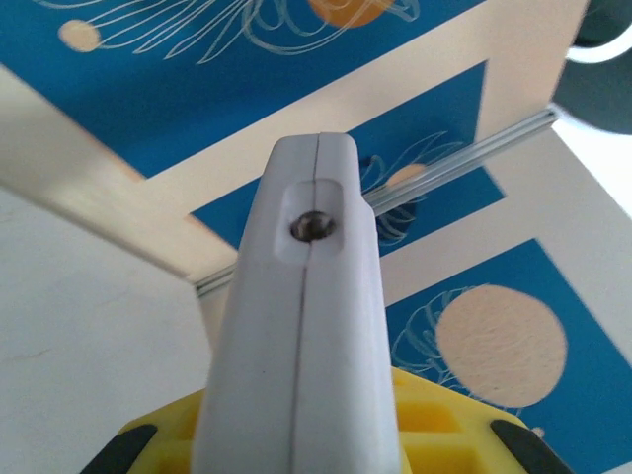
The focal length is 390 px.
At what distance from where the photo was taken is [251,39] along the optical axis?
0.501 metres

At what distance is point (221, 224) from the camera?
811mm

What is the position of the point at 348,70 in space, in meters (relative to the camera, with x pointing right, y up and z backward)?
(0.049, 0.258, -0.602)

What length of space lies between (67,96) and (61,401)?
1.189 ft

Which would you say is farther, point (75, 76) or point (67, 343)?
point (67, 343)

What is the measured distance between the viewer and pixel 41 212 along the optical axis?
55.3cm

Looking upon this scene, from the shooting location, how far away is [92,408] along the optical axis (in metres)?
0.478

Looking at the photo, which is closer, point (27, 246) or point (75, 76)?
point (75, 76)

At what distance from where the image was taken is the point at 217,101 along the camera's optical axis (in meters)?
0.560

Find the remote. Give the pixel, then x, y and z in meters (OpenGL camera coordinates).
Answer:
(307, 296), at (-0.001, -0.008, -0.050)

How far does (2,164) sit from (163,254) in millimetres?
347

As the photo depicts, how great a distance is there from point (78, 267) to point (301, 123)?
0.414m

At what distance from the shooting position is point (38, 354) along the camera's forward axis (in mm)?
443

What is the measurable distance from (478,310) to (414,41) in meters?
0.540

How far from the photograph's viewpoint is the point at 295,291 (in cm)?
5.1

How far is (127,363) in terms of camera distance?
57.7 centimetres

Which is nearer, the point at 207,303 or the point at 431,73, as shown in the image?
the point at 431,73

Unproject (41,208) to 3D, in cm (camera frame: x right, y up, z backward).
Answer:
(-41.3, 4.2, -57.8)
